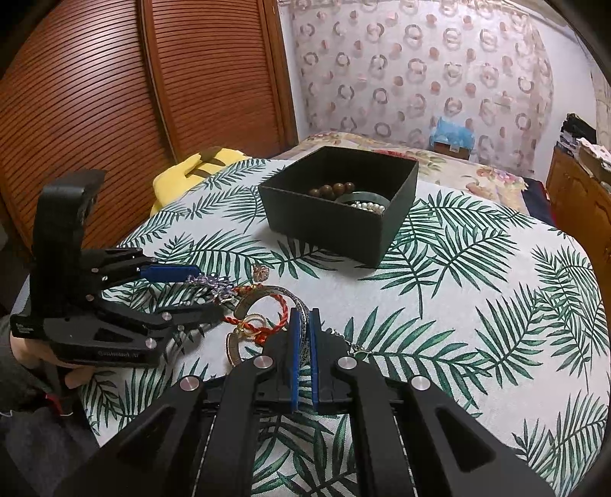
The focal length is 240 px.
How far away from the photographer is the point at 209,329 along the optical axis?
0.18 m

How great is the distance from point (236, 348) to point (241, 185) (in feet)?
0.93

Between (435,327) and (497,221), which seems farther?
(497,221)

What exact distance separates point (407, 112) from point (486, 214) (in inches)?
74.94

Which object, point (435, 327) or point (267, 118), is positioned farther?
point (267, 118)

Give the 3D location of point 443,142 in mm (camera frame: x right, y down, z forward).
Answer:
(1116, -921, 1474)

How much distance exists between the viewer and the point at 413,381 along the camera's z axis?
0.211 feet

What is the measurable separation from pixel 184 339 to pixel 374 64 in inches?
86.83

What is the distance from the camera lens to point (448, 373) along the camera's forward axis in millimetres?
122

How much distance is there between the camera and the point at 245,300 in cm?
19.5

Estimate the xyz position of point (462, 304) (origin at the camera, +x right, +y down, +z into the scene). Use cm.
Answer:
(12.8, 3.7, 15.7)

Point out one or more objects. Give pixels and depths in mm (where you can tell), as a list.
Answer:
- dark open box [336, 206]: 180 mm
- wooden shutter door [95, 95]

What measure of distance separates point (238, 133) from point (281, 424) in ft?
3.92

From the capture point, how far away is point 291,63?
167.9 cm

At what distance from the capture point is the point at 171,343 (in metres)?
0.17

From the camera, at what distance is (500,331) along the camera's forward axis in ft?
0.43

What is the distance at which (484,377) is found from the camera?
0.11m

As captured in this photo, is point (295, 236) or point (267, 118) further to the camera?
point (267, 118)
